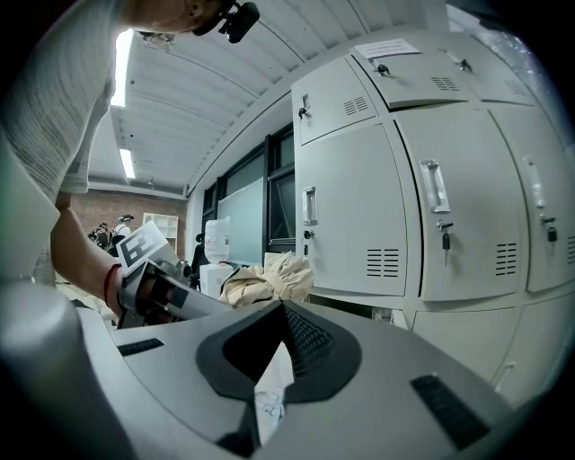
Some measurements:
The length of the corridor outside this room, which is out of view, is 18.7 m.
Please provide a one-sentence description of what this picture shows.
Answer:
The picture shows a wide-angle view of an indoor room with pale metal lockers on the right, a person on the left whose hand is at a handheld device, a bundle of cream fabric near the centre, and a grey gripper in the foreground.
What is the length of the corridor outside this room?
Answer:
It is 18.7 m.
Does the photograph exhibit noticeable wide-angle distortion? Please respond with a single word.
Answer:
Yes.
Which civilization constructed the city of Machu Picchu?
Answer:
The Inca civilization constructed Machu Picchu.
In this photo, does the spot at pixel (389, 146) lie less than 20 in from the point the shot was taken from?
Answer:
Yep
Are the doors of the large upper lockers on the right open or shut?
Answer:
The locker doors are shut.
